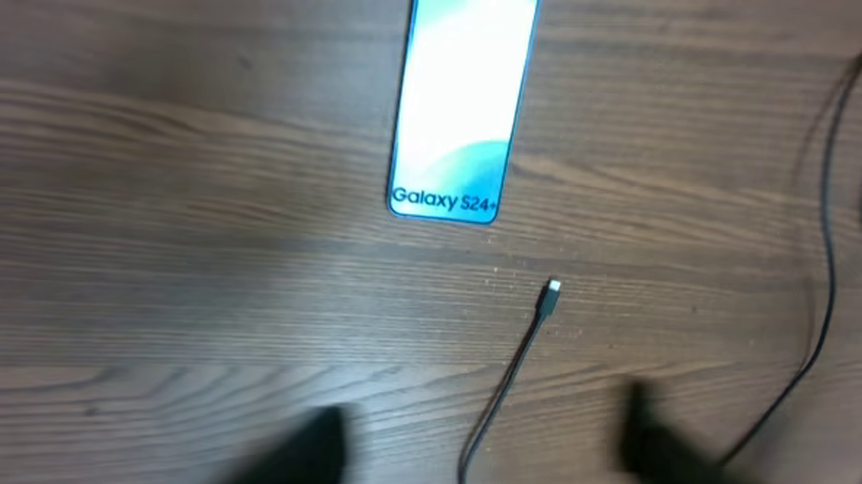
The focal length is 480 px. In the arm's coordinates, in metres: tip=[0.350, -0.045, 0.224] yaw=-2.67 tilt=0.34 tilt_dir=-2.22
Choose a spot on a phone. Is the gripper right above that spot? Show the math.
Phone: pixel (471, 35)
Spot straight below the gripper: (356, 211)
Gap right in the image ≈ 0.072 m
Gap up in the image ≈ 0.105 m
Image right, in the arm's axes = (cos(yaw), sin(yaw)) = (cos(-2.67), sin(-2.67)) = (-0.891, -0.454)
Image up, in the arm's axes = (-sin(yaw), cos(yaw)) = (0.454, -0.891)
Move = gap right × image right + gap up × image up = 0.072 × (-0.891, -0.454) + 0.105 × (0.454, -0.891) = (-0.016, -0.126) m
Goal = tip + move = (0.350, -0.045) + (-0.016, -0.126) = (0.334, -0.171) m
Length of the move = √((-0.016)² + (-0.126)²) = 0.127 m
Lined up (within 0.02 m)? 0.127 ≥ 0.02, so no
